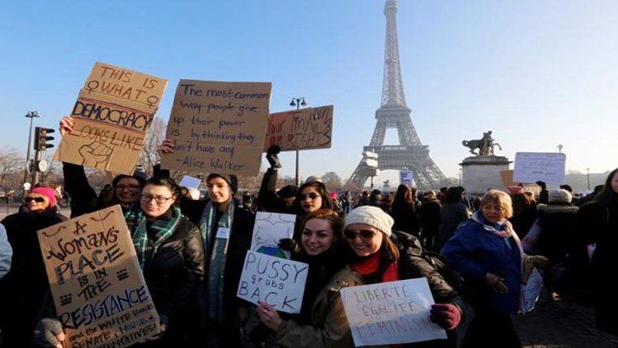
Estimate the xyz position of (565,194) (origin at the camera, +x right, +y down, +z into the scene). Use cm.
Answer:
(357, 29, 552)

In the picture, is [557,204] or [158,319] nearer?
[158,319]

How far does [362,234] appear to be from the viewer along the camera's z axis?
2.46 m

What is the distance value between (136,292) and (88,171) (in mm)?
50815

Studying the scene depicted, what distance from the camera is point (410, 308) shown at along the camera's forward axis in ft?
7.35

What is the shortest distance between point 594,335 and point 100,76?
251 inches

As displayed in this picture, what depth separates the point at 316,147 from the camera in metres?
4.55

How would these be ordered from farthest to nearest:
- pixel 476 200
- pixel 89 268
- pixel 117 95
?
pixel 476 200
pixel 117 95
pixel 89 268

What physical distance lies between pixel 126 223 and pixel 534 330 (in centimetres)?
504

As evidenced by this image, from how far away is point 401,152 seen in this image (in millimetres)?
71688

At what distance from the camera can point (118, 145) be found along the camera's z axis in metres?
3.81

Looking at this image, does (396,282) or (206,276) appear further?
(206,276)

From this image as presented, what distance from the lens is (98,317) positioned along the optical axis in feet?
8.43

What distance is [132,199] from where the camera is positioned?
11.2 feet

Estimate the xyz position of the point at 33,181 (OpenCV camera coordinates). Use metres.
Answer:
(-10.43, 0.27, 14.98)

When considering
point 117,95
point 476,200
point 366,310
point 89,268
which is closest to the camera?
point 366,310

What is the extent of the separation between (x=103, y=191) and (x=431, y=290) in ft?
12.8

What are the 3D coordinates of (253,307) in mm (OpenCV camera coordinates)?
(-449, 1069, 3184)

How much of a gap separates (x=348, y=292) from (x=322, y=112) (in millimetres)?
2752

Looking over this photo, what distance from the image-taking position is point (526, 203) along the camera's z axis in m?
6.20

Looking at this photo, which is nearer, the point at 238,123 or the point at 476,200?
the point at 238,123

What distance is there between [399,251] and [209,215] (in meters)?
1.70

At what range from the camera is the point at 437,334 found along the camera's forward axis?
7.35 feet
